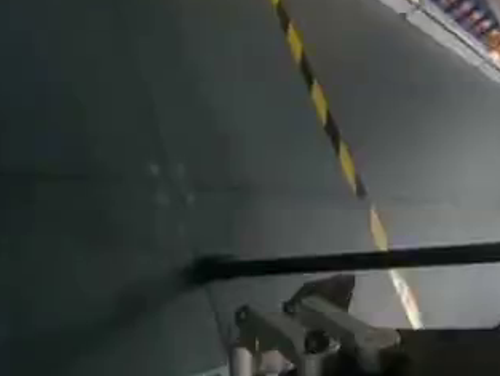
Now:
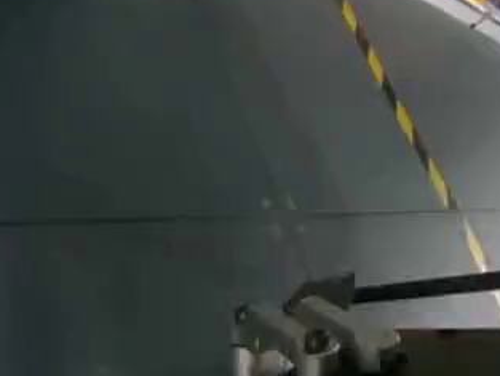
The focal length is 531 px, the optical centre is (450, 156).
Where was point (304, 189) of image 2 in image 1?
[200, 159]
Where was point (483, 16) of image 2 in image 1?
[414, 7]
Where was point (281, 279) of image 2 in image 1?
[163, 249]
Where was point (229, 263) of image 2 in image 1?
[103, 228]
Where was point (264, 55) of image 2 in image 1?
[171, 16]
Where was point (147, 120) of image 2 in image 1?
[22, 68]
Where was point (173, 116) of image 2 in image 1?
[55, 67]
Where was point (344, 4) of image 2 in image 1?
out of view
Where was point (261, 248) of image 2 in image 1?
[143, 216]
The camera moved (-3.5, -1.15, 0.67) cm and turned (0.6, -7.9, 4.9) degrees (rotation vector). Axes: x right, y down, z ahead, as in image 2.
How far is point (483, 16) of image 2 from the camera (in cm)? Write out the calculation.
Match in image 1: (414, 7)
Lens distortion: small
With the camera's turn undone = (414, 7) rotated by (-0.6, 7.9, -4.9) degrees = (475, 14)
Disparity in x = 475 − 483 = -8 px, too small to triangulate
Estimated depth ≈ 233.8 cm
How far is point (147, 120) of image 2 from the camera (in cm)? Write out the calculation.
Match in image 1: (22, 68)
Lens distortion: too large to triangulate
Estimated depth ≈ 70.9 cm
